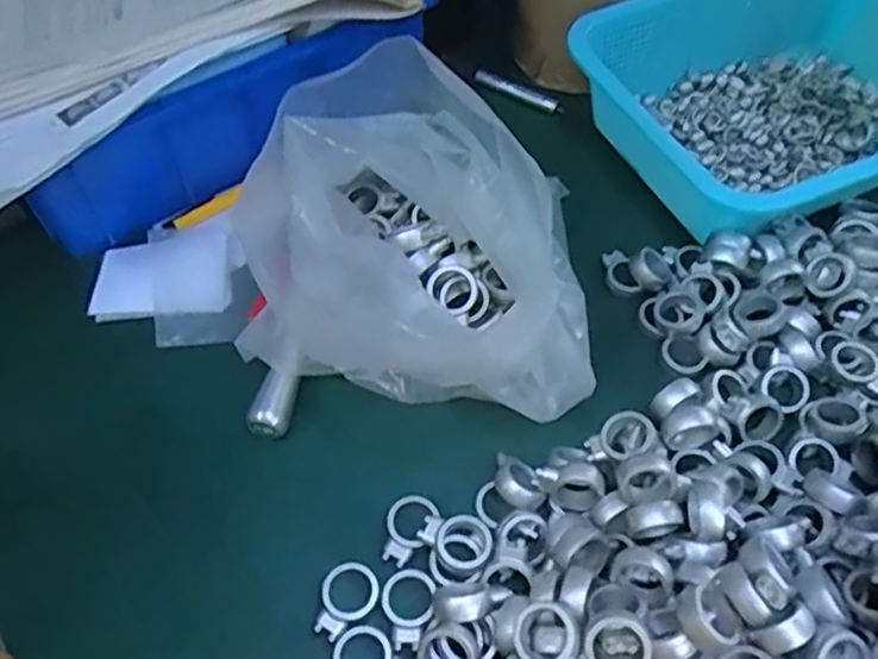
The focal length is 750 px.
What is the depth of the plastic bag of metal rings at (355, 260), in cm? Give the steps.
Opposite edges: (409, 36), (409, 402)
Real size ~ 18.4 cm
Size in the image = 402 - 36 = 366 px
Distance = focal length * real size / size in the image = 750 * 18.4 / 366 = 37.7 cm
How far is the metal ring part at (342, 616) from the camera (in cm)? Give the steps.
Opposite edges: (313, 630), (376, 576)
Real size ~ 3.7 cm
Size in the image = sqrt((376 - 313)**2 + (630 - 576)**2) = 83 px
Distance = focal length * real size / size in the image = 750 * 3.7 / 83 = 33.4 cm
